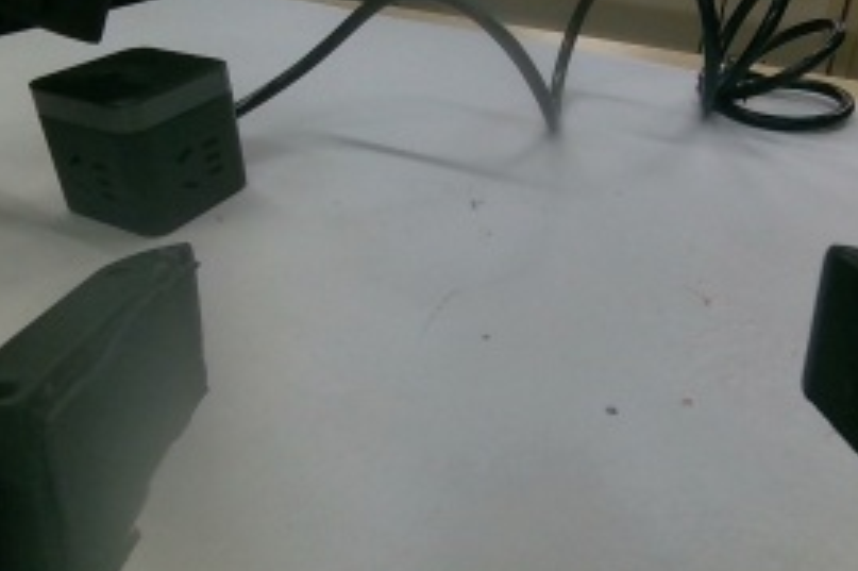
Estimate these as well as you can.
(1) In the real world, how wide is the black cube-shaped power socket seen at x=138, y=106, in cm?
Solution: 7.4
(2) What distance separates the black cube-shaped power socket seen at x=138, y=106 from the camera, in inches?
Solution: 9.8
